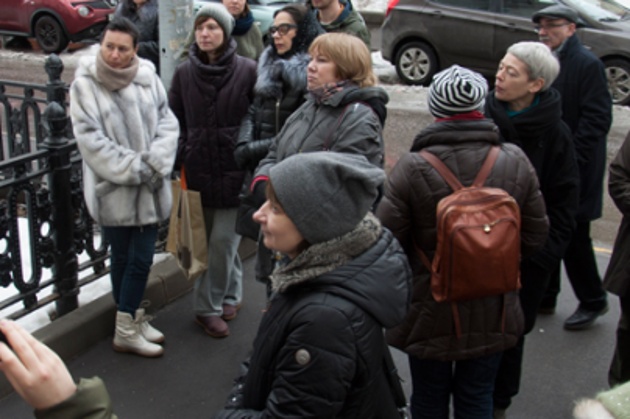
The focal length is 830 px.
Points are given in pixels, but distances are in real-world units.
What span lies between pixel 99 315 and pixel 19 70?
10379 mm

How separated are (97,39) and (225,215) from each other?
39.1ft

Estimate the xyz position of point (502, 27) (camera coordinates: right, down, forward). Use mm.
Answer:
(2735, -2679, 12429)

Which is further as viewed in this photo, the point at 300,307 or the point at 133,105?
the point at 133,105

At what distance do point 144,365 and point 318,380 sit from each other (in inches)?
96.4

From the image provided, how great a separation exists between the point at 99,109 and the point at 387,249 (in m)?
2.23

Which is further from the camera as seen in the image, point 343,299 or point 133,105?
point 133,105

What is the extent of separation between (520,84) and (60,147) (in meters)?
2.42

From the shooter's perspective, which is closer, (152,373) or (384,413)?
(384,413)

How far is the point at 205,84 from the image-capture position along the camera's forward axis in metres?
4.62

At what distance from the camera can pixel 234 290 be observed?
16.6 ft

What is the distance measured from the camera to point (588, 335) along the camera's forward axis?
5070mm

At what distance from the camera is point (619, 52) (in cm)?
1177

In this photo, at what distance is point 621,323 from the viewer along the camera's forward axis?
4.13 meters

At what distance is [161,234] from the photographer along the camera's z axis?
558cm

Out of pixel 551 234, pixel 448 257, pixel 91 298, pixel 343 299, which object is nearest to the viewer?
pixel 343 299

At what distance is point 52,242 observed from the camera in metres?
4.60

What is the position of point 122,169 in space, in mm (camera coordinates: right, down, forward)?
(-976, -205, 4147)

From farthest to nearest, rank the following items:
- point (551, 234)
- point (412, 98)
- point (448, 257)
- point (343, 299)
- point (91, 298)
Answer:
point (412, 98) → point (91, 298) → point (551, 234) → point (448, 257) → point (343, 299)

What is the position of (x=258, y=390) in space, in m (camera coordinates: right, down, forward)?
(-0.17, 0.52, 2.44)

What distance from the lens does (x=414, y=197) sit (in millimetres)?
3181

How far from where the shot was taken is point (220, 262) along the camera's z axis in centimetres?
483

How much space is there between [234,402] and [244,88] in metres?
2.49
